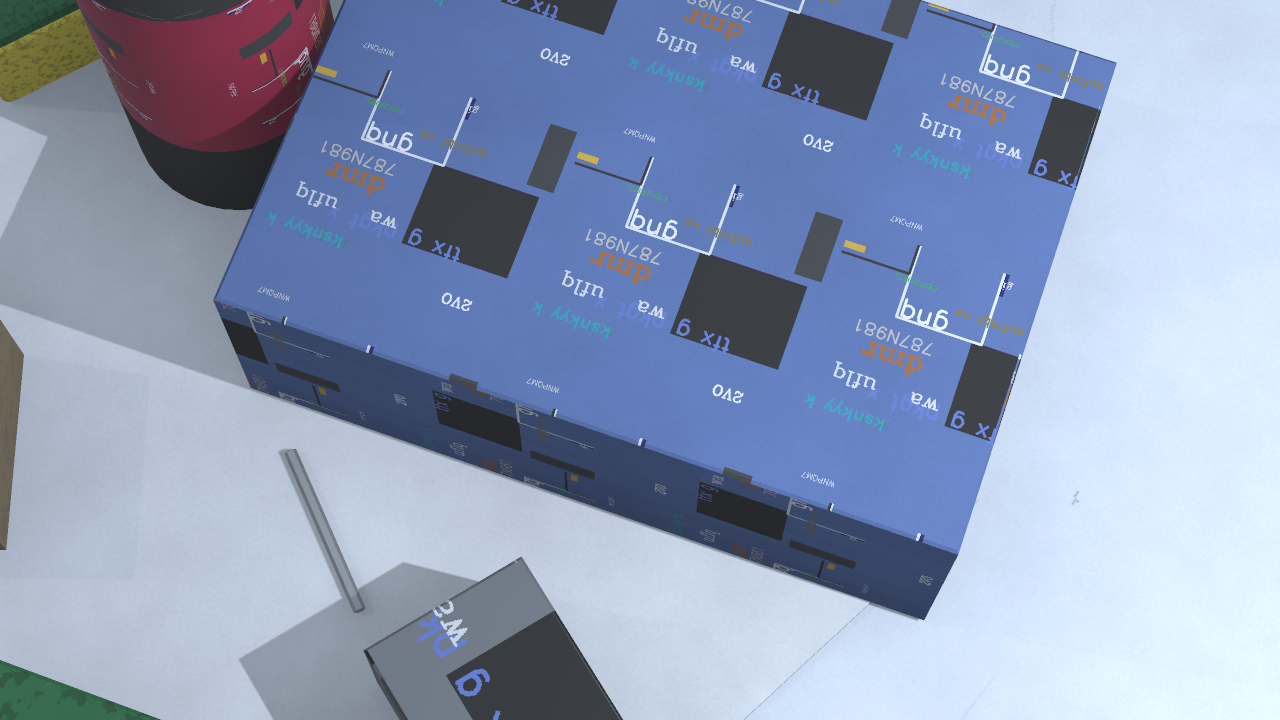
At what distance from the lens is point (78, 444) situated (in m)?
0.674

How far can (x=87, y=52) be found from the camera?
0.702 metres

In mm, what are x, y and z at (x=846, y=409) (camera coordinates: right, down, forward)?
(49, 12, 606)

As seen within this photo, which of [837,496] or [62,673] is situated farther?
[62,673]

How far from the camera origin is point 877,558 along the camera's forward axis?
0.622 m

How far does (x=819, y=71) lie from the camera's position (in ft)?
2.082

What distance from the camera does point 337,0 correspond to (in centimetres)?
71.7

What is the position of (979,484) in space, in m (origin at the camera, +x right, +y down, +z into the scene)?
(0.080, 0.029, 0.601)

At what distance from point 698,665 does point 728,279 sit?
10.7 centimetres

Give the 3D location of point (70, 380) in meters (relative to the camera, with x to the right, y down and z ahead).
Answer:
(-0.152, 0.005, 0.680)

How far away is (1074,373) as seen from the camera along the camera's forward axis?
68.6 cm

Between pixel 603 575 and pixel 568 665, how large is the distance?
0.170ft

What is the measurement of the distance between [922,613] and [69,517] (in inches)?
8.84

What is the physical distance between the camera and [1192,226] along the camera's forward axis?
0.700 metres

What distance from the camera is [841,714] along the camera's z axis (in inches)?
25.79

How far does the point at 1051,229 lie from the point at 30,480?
27.4cm

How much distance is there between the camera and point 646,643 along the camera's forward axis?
659 mm

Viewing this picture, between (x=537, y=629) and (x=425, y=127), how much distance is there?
127 millimetres

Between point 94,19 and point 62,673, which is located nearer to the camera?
point 94,19

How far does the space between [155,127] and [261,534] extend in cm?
10.9
